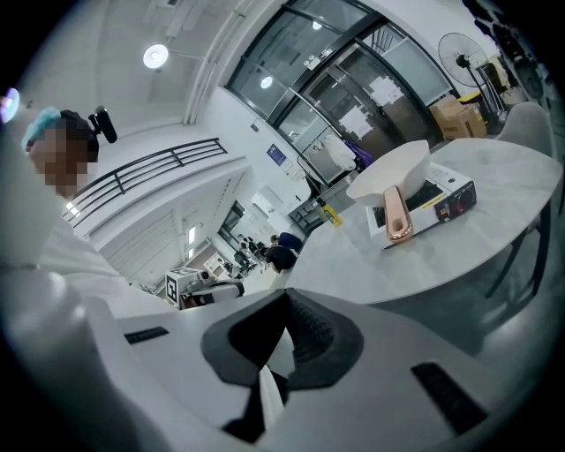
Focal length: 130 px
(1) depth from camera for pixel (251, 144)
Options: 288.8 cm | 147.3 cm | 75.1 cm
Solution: 288.8 cm
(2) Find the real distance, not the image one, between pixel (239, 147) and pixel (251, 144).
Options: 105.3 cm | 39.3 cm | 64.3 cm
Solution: 39.3 cm
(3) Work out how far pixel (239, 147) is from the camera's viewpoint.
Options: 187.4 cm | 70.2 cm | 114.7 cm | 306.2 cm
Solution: 306.2 cm
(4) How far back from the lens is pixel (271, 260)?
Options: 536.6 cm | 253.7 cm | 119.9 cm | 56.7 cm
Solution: 253.7 cm
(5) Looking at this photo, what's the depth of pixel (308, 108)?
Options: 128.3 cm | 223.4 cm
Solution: 223.4 cm
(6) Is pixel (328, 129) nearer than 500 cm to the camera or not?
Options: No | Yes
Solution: Yes
